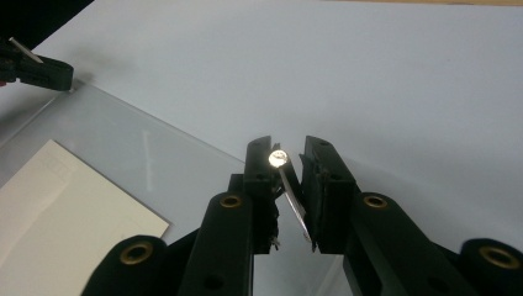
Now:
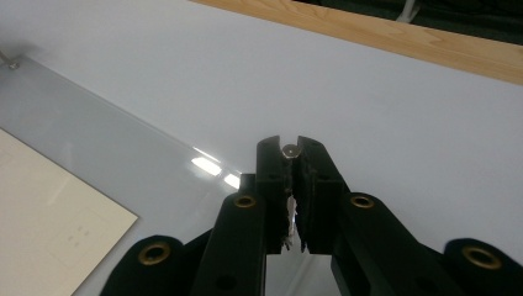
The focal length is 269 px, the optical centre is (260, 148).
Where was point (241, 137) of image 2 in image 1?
[265, 133]
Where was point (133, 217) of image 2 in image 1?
[165, 224]
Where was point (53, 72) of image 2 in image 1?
[100, 91]
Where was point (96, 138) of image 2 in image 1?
[134, 149]
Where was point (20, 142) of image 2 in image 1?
[77, 159]
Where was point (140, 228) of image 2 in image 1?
[171, 235]
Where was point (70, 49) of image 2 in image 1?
[113, 67]
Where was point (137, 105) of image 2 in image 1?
[168, 112]
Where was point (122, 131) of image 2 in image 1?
[155, 139]
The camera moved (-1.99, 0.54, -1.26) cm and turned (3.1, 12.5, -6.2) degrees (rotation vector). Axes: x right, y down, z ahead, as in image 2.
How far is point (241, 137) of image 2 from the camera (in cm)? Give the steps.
In image 1: (265, 133)
Lens distortion: small
With the camera's turn undone = (265, 133) rotated by (-3.1, -12.5, 6.2) degrees = (207, 145)
Shift in x = 207 - 241 = -34 px
Pixels from centre = 207 - 260 = -53 px
Depth = (focal length * move right - pixels from centre * move ahead) / shift = (269 * (-1.99) - (-53) * (-1.26)) / (-34) = (-535.31 - 66.78) / (-34) = -602.09 / (-34) = 17.7 cm
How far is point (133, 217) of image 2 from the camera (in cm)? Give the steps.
In image 1: (165, 224)
Lens distortion: small
With the camera's turn undone = (165, 224) rotated by (-3.1, -12.5, 6.2) degrees = (80, 234)
Shift in x = 80 - 133 = -53 px
Pixels from centre = 80 - 260 = -180 px
Depth = (focal length * move right - pixels from centre * move ahead) / shift = (269 * (-1.99) - (-180) * (-1.26)) / (-53) = (-535.31 - 226.8) / (-53) = -762.11 / (-53) = 14.4 cm
